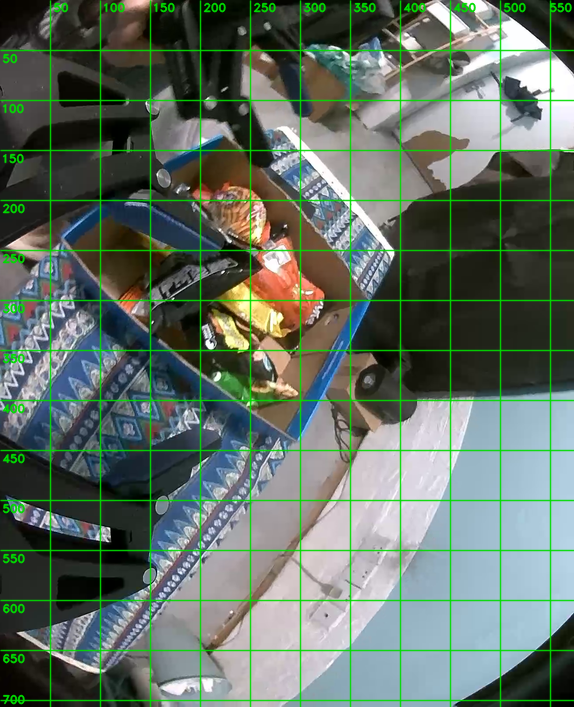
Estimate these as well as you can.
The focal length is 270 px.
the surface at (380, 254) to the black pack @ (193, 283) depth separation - 349 mm
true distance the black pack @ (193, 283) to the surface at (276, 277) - 138 mm
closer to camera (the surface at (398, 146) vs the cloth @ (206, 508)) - the cloth @ (206, 508)
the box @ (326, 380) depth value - 309 mm
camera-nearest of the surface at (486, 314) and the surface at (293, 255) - the surface at (293, 255)
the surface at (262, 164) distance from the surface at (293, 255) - 185 mm
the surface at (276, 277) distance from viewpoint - 323 mm
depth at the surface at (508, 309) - 467 mm
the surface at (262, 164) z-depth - 153 mm
